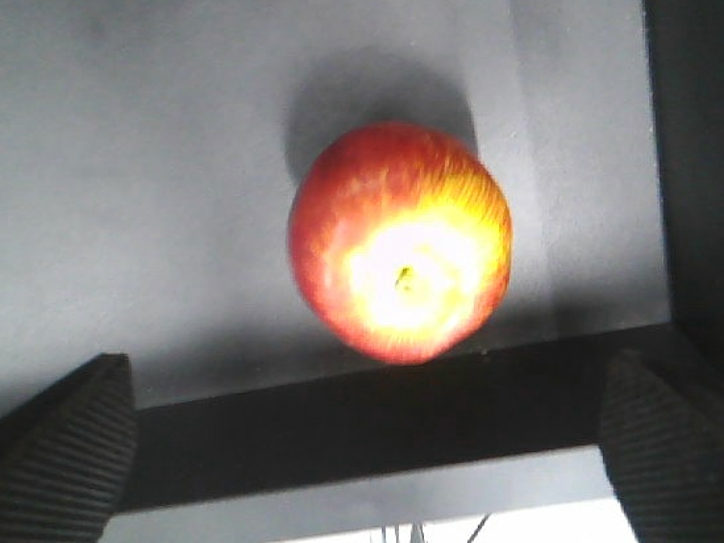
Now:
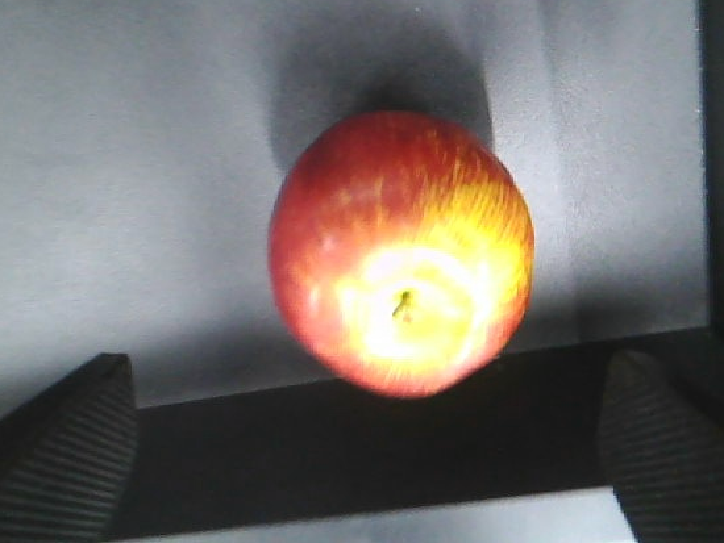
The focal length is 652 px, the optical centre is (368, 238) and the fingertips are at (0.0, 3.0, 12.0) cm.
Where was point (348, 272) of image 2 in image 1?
[358, 245]
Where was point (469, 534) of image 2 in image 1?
[462, 495]
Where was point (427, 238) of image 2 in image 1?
[423, 217]
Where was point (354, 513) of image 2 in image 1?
[359, 477]
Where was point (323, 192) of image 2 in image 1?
[337, 182]
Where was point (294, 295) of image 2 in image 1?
[312, 268]
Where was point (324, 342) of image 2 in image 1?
[337, 309]
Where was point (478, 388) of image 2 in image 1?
[466, 373]
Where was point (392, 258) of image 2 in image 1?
[395, 233]
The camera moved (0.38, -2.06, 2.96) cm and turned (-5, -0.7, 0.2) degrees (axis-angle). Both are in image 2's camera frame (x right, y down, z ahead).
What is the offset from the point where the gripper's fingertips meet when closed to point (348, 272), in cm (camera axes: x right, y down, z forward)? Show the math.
Match in image 1: (358, 245)
Lens distortion: small
Without the rotation = (358, 245) rotated by (5, 0.7, -0.2) degrees = (366, 188)
Disparity in y = 188 - 272 = -84 px
Pixels from centre = 188 - 238 = -50 px
Depth = (focal length * move down - pixels from centre * move ahead) / disparity = (652 * (-2.06) - (-50) * 2.96) / (-84) = (-1343.12 - (-148)) / (-84) = -1195.12 / (-84) = 14.2 cm
Right of the camera = (x - centre x) * depth / focal length = (348 - 368) * 14.2 / 652 = -0.4 cm
Down from the camera = (y - centre y) * depth / focal length = (272 - 238) * 14.2 / 652 = 0.7 cm
Offset = (right, down, depth) - fingertips = (-0.4, 0.7, 14.2) - (0.0, 3.0, 12.0) = (-0.4, -2.3, 2.2) cm
Would closing now pinch that exact spot? no
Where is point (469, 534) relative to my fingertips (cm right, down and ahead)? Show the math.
Match in image 1: (462, 495)
Lens distortion: small
Without the rotation = (462, 495) rotated by (5, 0.7, -0.2) degrees = (468, 431)
Disparity in y = 431 - 534 = -103 px
Pixels from centre = 431 - 238 = 193 px
Depth = (focal length * move down - pixels from centre * move ahead) / disparity = (652 * (-2.06) - 193 * 2.96) / (-103) = (-1343.12 - 571.28) / (-103) = -1914.4 / (-103) = 18.6 cm
Right of the camera = (x - centre x) * depth / focal length = (469 - 368) * 18.6 / 652 = 2.9 cm
Down from the camera = (y - centre y) * depth / focal length = (534 - 238) * 18.6 / 652 = 8.4 cm
Offset = (right, down, depth) - fingertips = (2.9, 8.4, 18.6) - (0.0, 3.0, 12.0) = (2.9, 5.4, 6.6) cm
Would closing now pinch that exact spot? no
